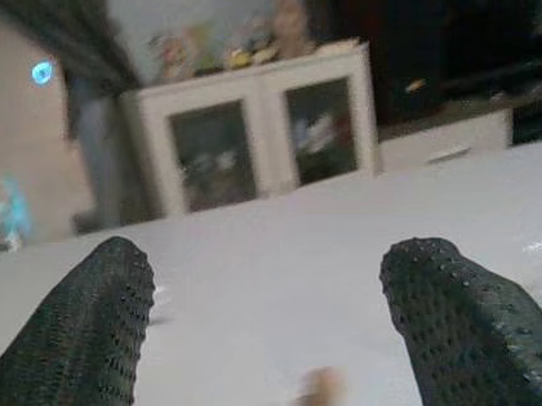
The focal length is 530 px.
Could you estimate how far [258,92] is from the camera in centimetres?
122.8

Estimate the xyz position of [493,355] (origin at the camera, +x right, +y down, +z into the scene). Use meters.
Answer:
(0.028, 0.019, 0.068)

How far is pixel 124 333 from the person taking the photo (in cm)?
8.2

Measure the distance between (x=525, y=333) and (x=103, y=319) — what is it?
5.6 centimetres

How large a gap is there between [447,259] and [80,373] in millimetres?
61

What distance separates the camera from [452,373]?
0.257ft

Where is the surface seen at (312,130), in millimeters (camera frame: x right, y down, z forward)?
(103, -180, 1326)

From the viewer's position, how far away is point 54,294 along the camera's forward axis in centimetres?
7.4

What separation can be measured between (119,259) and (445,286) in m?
0.05

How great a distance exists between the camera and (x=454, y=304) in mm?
79

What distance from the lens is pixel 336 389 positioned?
0.31 metres

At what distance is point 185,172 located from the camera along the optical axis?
3.953 feet

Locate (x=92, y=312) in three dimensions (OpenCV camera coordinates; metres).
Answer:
(-0.025, 0.015, 0.070)

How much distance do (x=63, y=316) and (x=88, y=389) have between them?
0.034ft

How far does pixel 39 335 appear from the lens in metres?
0.07

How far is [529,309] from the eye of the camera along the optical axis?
0.08m
